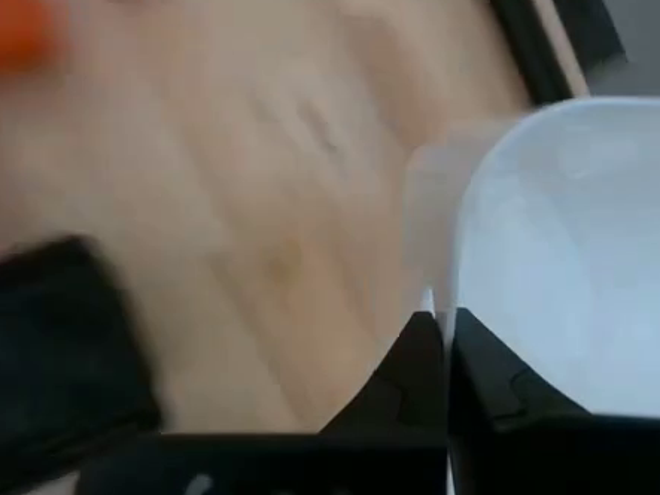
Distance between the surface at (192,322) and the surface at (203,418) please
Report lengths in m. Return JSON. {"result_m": 0.061}
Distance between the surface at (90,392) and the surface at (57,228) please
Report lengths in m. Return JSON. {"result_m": 0.097}
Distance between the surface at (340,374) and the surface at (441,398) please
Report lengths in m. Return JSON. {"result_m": 0.262}
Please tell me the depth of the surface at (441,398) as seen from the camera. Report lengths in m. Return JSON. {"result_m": 0.066}
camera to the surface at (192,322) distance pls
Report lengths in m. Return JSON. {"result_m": 0.307}
